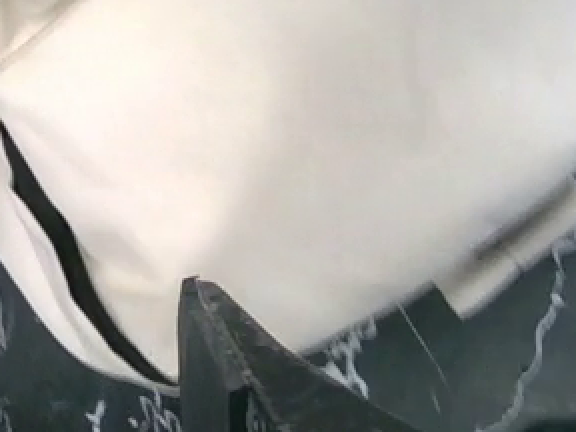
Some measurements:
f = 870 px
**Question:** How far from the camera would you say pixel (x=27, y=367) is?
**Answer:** 40.4 cm.

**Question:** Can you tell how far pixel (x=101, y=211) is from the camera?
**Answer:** 30.2 cm.

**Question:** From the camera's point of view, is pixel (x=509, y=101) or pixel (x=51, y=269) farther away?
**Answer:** Pixel (x=51, y=269).

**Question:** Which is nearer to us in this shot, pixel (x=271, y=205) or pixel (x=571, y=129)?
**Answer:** Pixel (x=571, y=129).

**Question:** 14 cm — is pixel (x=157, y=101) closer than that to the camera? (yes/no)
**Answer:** No.

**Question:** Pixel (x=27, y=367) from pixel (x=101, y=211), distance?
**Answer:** 13.9 cm.

